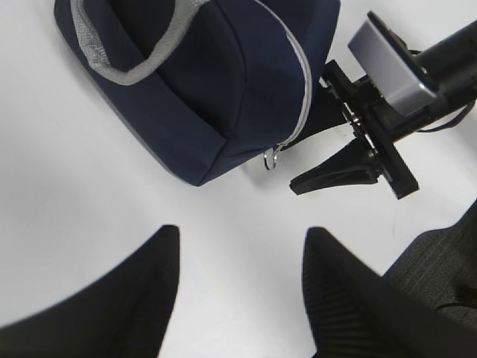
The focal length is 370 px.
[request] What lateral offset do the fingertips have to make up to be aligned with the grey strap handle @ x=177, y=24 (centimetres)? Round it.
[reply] Looks like 4 cm to the left.
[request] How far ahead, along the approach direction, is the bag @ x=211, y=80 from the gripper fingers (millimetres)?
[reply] Roughly 154 mm.
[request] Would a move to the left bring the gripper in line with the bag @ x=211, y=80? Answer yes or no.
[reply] Yes
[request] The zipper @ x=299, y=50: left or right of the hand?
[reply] I'd say right.
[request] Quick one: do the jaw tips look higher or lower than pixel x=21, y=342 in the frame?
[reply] In the frame, the jaw tips appear higher than pixel x=21, y=342.
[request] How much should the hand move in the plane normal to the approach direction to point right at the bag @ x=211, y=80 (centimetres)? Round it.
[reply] The gripper should go 2 cm to the left and 4 cm up.
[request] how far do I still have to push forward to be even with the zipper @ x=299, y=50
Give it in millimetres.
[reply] About 143 mm, forward only.
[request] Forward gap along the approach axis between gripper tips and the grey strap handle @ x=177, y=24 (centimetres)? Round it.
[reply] About 14 cm.
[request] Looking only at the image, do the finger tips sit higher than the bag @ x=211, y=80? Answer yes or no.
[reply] No.
